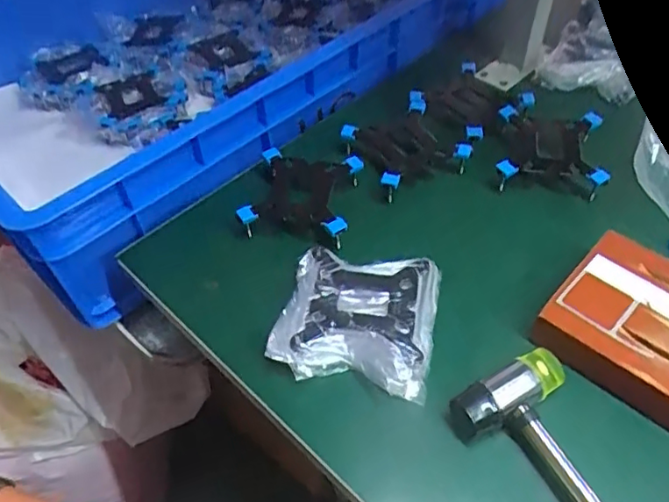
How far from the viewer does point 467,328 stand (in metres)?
0.532

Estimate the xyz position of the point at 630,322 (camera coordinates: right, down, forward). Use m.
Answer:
(0.193, 0.047, 0.371)

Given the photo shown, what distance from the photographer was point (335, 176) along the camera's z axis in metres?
0.491

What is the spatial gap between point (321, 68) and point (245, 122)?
102 mm

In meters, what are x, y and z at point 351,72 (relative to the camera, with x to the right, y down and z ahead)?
(0.018, -0.188, 0.600)

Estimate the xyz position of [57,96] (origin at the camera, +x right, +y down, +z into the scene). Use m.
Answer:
(-0.303, -0.168, 0.622)

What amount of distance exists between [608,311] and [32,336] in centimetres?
67.4

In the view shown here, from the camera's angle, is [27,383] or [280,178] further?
[27,383]

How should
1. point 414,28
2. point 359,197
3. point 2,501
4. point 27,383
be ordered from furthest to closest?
1. point 27,383
2. point 414,28
3. point 359,197
4. point 2,501

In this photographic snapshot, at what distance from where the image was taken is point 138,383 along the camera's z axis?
73.4cm

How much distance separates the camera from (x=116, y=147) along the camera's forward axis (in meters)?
0.625

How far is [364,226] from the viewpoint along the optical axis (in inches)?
20.53

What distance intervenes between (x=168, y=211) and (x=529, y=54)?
1.332 feet

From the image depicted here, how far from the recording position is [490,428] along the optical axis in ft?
1.136

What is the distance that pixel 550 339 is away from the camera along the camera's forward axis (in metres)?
0.376

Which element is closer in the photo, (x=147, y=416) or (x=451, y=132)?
(x=451, y=132)

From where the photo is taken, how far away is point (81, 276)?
0.469 metres

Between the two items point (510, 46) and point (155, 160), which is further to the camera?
point (510, 46)

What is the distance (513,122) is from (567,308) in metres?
0.217

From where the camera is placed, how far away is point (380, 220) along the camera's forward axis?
525 mm

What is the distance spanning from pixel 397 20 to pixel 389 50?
0.032 meters

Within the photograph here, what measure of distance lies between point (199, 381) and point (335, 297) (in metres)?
0.445

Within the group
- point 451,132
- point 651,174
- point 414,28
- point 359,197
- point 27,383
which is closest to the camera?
point 651,174
